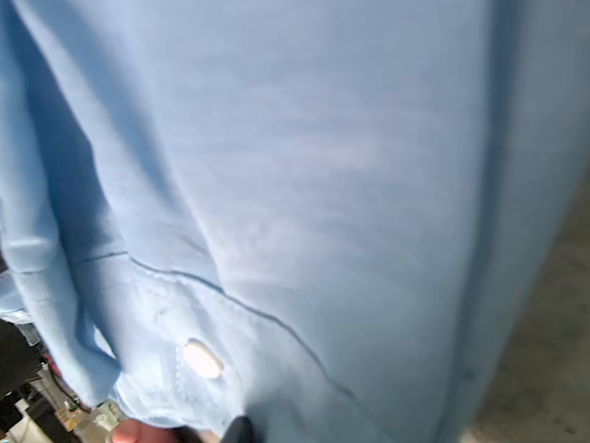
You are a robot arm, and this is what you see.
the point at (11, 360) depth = 329 mm.
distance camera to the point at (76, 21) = 63 mm.
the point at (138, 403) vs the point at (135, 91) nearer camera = The point at (135, 91).
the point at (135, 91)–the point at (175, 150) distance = 11 mm.
